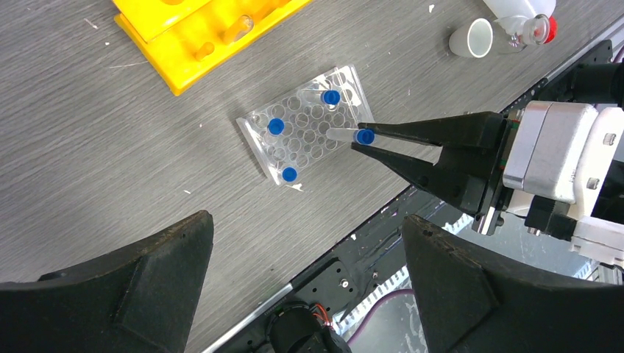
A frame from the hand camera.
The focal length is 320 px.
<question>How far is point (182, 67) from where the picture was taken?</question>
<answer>Depth: 286mm.</answer>
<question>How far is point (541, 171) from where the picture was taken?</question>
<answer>Depth: 135mm.</answer>
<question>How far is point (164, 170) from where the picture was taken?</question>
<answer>Depth: 313mm.</answer>
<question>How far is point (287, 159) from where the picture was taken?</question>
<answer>Depth: 354mm.</answer>
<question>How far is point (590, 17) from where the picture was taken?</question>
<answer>Depth: 526mm.</answer>
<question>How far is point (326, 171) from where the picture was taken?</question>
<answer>Depth: 388mm.</answer>
